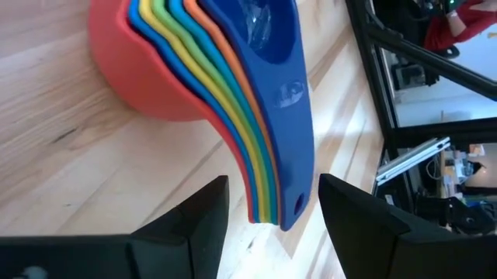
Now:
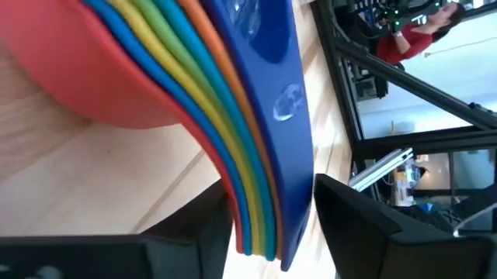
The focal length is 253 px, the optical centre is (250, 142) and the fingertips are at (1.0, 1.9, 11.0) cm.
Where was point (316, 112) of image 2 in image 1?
[344, 99]
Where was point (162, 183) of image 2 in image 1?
[195, 158]
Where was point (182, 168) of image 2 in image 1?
[214, 144]
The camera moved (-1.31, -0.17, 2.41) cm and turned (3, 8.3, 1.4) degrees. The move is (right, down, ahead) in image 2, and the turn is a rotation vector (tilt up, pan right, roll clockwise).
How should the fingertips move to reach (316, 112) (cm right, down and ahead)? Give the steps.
Match in image 1: (344, 99)
Lens distortion: small
With the camera's turn undone = (344, 99) rotated by (-3, -8.3, -1.4) degrees = (303, 112)
Parallax in x = 303 - 316 = -13 px
Pixels from centre = 303 - 250 = 53 px
Depth = (focal length · move right - pixels from centre · move ahead) / parallax = (253 · (-1.31) - 53 · 2.41) / (-13) = (-331.43 - 127.73) / (-13) = -459.16 / (-13) = 35.3 cm
Right of the camera = (x - centre x) · depth / focal length = (316 - 250) · 35.3 / 253 = 9.2 cm
Down from the camera = (y - centre y) · depth / focal length = (112 - 142) · 35.3 / 253 = -4.2 cm
Offset = (right, down, depth) - fingertips = (9.2, -4.2, 35.3) - (1.0, 1.9, 11.0) = (8.2, -6.1, 24.3) cm
Between the fingers? no
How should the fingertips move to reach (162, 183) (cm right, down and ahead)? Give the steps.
Match in image 1: (195, 158)
Lens distortion: small
With the camera's turn undone = (195, 158) rotated by (-3, -8.3, -1.4) degrees = (155, 174)
Parallax in y = 174 - 183 = -9 px, too small to triangulate
Estimated depth ≈ 12.2 cm
Right of the camera = (x - centre x) · depth / focal length = (162 - 250) · 12.2 / 253 = -4.2 cm
Down from the camera = (y - centre y) · depth / focal length = (183 - 142) · 12.2 / 253 = 2.0 cm
Offset = (right, down, depth) - fingertips = (-4.2, 2.0, 12.2) - (1.0, 1.9, 11.0) = (-5.2, 0.1, 1.2) cm
Between the fingers? no
